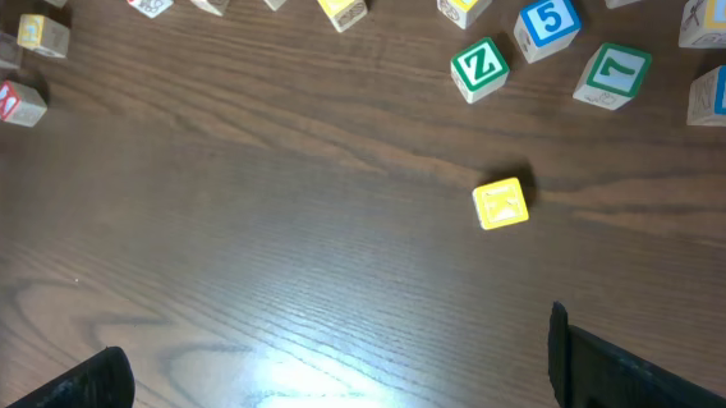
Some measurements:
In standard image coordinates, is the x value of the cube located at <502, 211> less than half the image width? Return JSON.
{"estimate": "no"}

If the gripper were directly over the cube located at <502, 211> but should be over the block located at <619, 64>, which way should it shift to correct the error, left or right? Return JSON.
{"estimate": "right"}

